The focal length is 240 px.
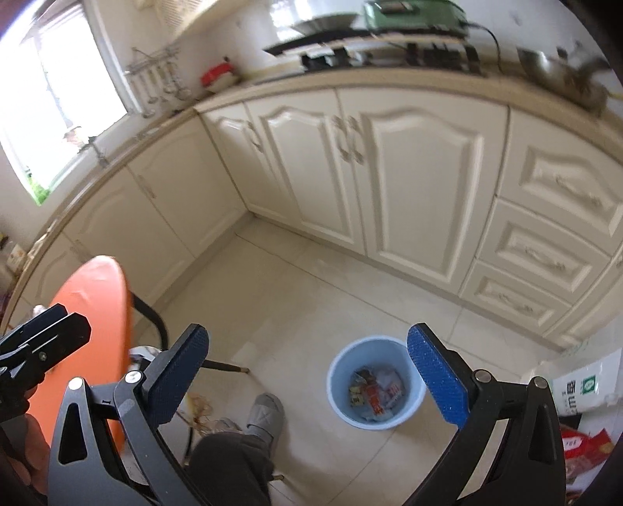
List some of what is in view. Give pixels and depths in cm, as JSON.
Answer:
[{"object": "light blue trash bucket", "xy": [375, 393], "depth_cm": 67.0}]

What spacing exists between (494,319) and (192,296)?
58.60 inches

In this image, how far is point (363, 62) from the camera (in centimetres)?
48.5

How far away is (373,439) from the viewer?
2.015 ft

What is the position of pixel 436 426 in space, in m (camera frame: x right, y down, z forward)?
(0.451, 0.588, 0.577)

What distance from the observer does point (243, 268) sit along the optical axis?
125.3 cm

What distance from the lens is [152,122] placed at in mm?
1178

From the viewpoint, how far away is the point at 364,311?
93.5 cm

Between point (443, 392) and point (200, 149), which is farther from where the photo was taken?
point (200, 149)

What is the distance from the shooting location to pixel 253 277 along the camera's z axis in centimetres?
119.5

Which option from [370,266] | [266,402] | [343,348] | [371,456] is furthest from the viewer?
[370,266]

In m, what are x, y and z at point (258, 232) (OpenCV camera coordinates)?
(-0.281, -0.140, 1.401)

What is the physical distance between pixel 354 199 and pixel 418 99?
43.6cm

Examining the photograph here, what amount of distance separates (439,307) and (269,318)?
0.727 metres

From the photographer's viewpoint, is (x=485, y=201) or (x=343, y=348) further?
(x=343, y=348)

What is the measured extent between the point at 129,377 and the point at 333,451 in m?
0.856

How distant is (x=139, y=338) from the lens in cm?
113.5

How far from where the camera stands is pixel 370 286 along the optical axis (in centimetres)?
99.8
